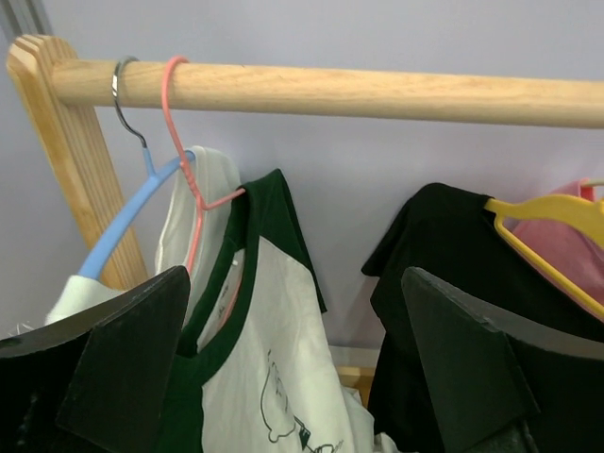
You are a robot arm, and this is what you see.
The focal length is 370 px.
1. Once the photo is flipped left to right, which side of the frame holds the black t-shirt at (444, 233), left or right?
left
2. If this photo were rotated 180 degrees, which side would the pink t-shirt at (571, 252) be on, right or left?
left
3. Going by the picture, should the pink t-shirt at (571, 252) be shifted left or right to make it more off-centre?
right
